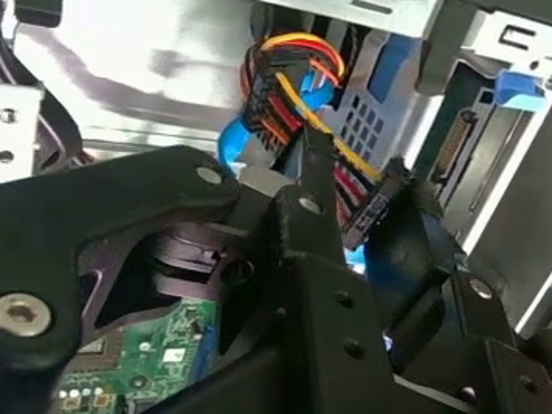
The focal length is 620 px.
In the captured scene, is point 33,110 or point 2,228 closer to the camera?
point 2,228

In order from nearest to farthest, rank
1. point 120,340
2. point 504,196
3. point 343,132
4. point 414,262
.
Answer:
point 414,262 < point 343,132 < point 504,196 < point 120,340

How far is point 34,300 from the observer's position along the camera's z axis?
0.071 m

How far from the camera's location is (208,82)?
32.8 centimetres

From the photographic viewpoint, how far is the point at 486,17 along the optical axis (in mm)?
156

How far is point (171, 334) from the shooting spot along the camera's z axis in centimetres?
40.0

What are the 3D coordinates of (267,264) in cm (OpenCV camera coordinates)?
(-0.1, 1.0, 11.0)

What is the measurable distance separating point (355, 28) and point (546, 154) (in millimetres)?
102

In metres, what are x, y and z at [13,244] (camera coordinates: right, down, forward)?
(-0.032, 0.005, 0.077)

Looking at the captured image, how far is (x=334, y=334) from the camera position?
8.1 cm

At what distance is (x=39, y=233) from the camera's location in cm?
8.1

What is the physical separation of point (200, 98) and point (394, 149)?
15.1cm

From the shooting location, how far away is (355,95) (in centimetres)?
23.8

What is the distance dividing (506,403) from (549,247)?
184mm

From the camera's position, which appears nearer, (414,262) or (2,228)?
(2,228)

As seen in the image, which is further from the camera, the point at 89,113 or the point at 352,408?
the point at 89,113

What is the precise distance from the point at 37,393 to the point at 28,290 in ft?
0.039

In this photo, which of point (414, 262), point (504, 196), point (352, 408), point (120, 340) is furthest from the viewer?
point (120, 340)

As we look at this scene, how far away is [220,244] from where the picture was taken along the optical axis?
0.112m

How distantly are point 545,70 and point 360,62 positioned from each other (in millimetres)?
71

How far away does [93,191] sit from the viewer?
94 mm

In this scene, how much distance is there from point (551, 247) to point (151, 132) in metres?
0.207

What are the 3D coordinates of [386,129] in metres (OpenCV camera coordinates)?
(0.039, -0.027, 0.216)
